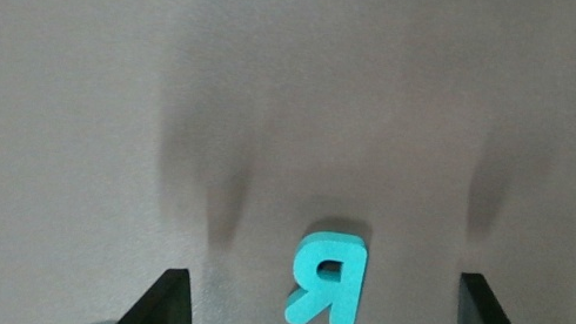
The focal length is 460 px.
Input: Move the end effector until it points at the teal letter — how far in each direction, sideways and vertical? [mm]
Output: Right: 4mm, up: 4mm.
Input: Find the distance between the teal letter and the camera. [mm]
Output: 160mm.
